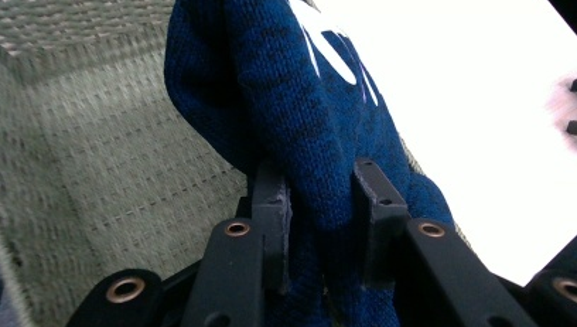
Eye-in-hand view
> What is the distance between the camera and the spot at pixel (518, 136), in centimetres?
Somewhere near 43 cm.
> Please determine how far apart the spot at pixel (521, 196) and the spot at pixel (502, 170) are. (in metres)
Around 0.04 m.
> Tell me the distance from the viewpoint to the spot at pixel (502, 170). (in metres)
0.41 m or so.
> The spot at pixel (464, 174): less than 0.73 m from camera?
Yes.
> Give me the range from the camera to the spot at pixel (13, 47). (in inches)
11 in or so.
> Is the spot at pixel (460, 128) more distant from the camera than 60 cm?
No.
